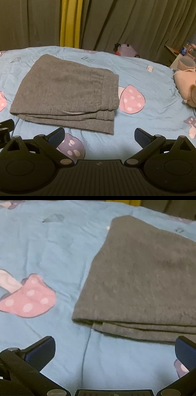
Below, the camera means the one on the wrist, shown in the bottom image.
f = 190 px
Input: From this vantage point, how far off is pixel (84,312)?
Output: I'd say 11 inches.
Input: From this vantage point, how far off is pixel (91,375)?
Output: I'd say 10 inches.
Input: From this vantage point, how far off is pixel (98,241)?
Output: I'd say 17 inches.
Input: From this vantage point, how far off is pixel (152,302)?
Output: I'd say 12 inches.
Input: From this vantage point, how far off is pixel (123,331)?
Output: I'd say 11 inches.
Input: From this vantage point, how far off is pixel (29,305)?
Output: I'd say 13 inches.
